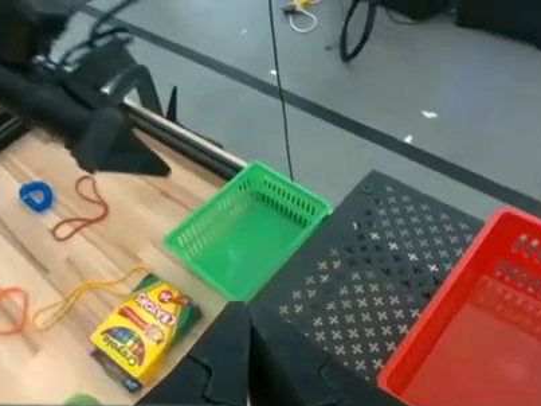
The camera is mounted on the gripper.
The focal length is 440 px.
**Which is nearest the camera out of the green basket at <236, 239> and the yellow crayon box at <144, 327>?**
The yellow crayon box.

